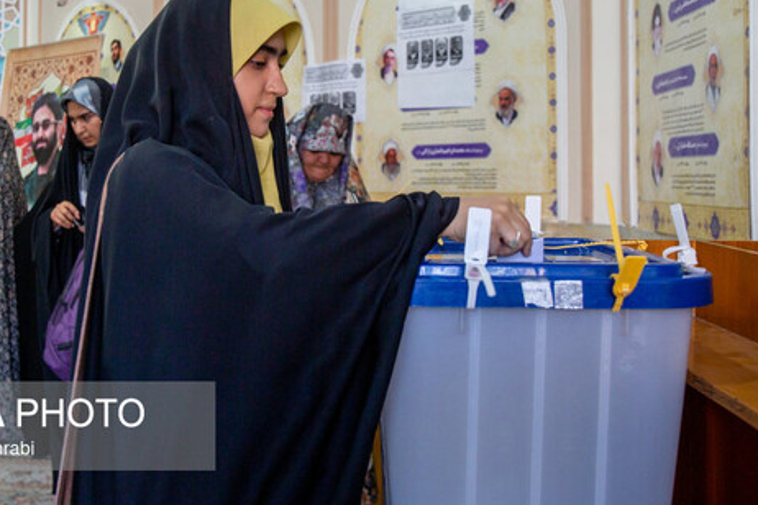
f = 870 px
Query: I want to know how far the bag strap is from the camera. Answer in cm. Just the number.
Result: 134
Query: Please compute the straight-line distance between the woman in black hijab at column 68, row 195 and the bag strap at column 76, row 379. Answer in cm. Just the number.
Result: 197
